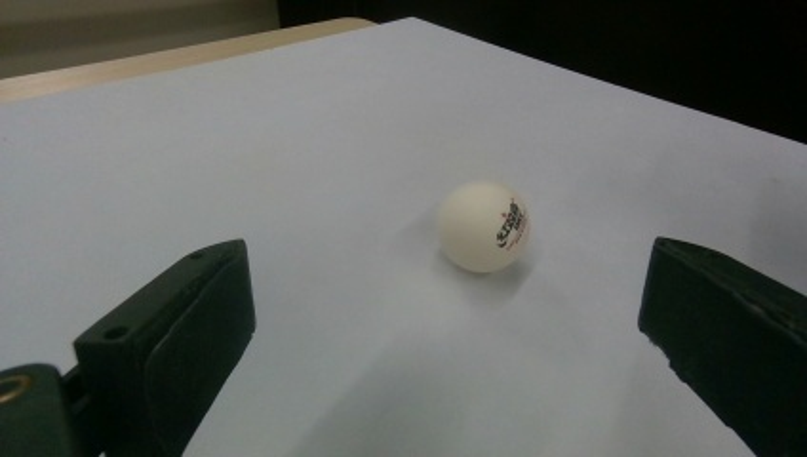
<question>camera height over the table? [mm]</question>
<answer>approx. 137 mm</answer>
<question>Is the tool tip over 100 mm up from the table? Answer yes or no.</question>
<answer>no</answer>
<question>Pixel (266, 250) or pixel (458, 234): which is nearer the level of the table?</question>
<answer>pixel (266, 250)</answer>
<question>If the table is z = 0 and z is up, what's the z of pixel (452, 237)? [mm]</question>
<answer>approx. 23 mm</answer>
